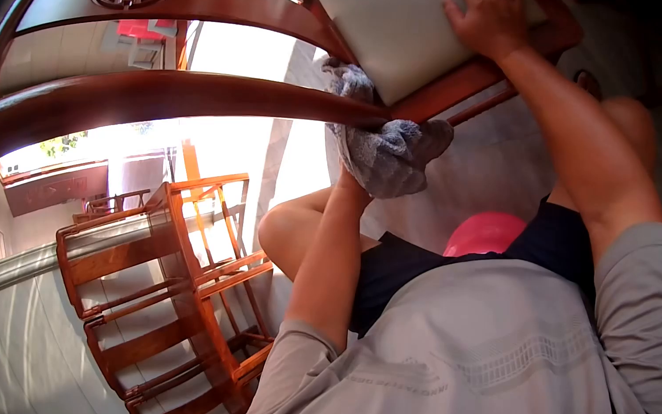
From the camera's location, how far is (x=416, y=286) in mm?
362

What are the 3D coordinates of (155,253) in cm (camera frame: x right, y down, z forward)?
(-91.4, 21.8, 117.4)

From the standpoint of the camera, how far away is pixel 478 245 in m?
0.625

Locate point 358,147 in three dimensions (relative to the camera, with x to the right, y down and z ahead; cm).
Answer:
(3.9, -8.5, 38.1)

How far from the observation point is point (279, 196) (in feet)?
3.842

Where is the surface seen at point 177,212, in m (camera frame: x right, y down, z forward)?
(-0.626, 0.014, 0.974)

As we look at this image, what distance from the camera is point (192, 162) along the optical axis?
5.164 feet

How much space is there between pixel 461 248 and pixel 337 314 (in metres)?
0.434

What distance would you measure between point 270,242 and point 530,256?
0.442 m

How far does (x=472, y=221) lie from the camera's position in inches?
29.37

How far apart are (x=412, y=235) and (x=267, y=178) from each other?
2.263ft

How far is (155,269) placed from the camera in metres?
1.189

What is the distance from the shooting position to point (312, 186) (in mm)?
1094

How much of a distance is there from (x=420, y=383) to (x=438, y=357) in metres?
0.031

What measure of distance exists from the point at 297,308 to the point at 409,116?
33.5cm

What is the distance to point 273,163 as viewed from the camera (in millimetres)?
1183

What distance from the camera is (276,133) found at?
1.132m
